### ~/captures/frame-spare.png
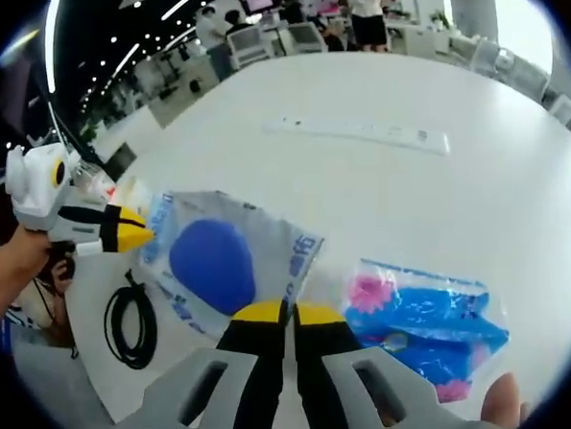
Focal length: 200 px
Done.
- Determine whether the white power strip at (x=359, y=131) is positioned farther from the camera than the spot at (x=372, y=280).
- yep
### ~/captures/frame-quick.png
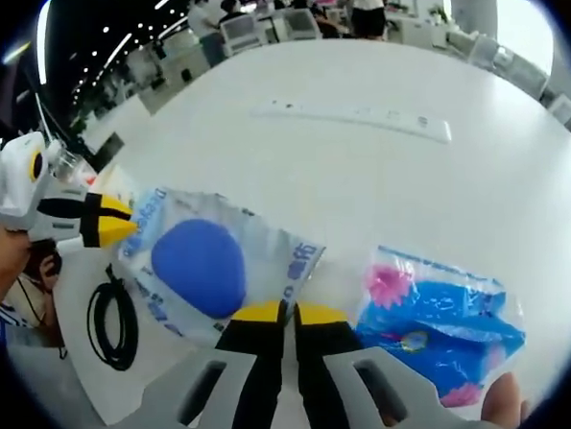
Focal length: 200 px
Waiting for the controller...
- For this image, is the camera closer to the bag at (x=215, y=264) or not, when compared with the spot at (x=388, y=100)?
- yep
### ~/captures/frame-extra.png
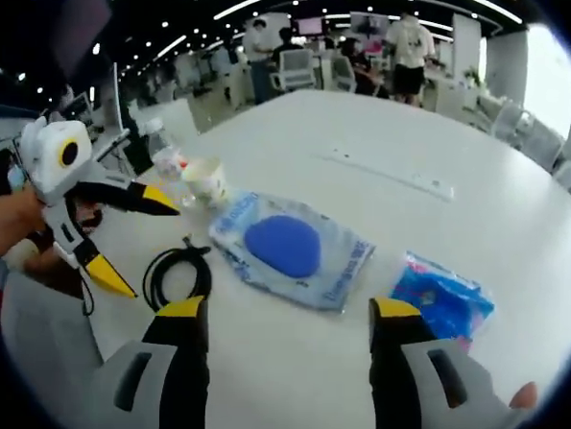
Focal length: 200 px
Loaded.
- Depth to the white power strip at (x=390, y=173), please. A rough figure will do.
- approx. 35 centimetres
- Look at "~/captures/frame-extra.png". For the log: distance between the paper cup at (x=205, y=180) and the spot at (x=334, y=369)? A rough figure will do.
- approx. 29 centimetres
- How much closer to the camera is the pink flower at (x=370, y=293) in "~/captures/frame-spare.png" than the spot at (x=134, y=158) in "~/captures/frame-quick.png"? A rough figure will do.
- 23 centimetres
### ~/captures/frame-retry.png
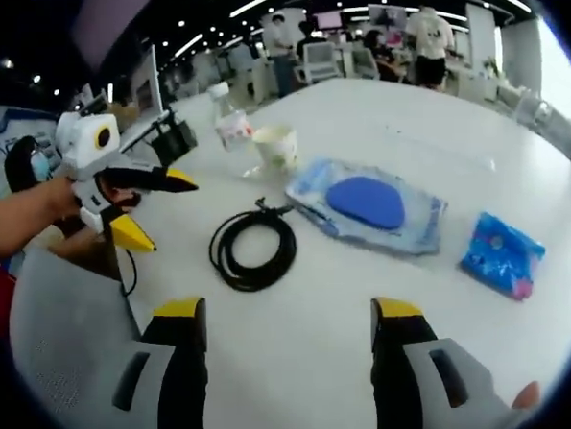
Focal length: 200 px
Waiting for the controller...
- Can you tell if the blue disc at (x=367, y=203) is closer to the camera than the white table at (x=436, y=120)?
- yep
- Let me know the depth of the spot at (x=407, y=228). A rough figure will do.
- approx. 21 centimetres
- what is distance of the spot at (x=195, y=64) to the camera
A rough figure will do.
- approx. 355 centimetres
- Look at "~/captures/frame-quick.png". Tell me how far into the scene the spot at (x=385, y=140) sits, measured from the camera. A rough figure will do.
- approx. 20 centimetres
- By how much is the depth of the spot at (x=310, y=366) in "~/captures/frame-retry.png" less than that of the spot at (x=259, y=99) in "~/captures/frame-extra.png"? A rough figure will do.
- 311 centimetres
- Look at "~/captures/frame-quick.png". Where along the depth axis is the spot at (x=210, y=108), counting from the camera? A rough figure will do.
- approx. 36 centimetres
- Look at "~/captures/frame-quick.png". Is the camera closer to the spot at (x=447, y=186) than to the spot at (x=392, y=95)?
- yep
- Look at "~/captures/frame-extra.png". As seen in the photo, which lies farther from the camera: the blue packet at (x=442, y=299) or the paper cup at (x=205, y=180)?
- the paper cup
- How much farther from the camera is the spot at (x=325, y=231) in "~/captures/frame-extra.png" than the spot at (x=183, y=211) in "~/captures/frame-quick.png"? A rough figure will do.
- 7 centimetres
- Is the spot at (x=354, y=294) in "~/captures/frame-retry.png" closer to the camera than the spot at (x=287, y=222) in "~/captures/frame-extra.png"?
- yep
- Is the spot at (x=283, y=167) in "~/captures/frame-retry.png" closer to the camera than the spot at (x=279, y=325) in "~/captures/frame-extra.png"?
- nope
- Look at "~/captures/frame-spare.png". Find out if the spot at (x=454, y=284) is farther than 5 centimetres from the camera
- yep
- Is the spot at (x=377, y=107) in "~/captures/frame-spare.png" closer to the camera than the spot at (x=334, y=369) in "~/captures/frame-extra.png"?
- nope
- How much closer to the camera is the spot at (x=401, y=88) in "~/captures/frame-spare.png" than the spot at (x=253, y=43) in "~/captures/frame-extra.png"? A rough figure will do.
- 222 centimetres
